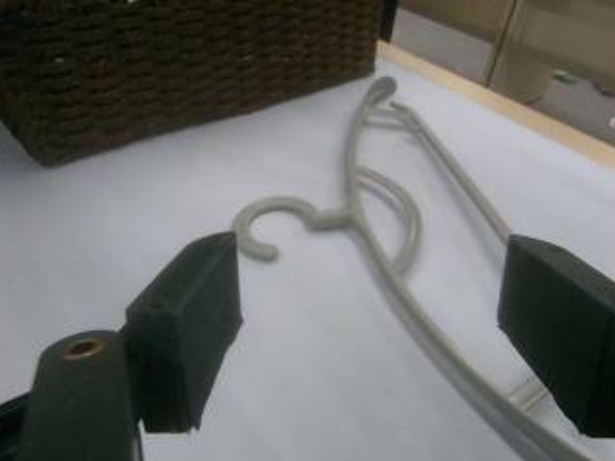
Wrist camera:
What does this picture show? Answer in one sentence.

It shows a gripper's dark jaws over a pale hanger on a white surface, with a brown woven basket behind.

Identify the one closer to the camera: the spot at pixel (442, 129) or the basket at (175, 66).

Should be the basket at (175, 66).

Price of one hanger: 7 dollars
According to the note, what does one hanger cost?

One hanger costs 7 dollars.

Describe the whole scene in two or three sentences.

A light grey clothes hanger lies on a white surface, between the two dark jaws of a gripper. Behind it stands a dark brown woven basket. A light wooden edge runs along the far side of the surface.

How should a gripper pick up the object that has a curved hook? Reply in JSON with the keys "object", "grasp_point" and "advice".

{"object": "clothes hanger", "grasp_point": "the long bar near the base of the hook", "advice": "Close the jaws across the thin bar, grip gently but firmly, and lift slowly so that it does not twist."}

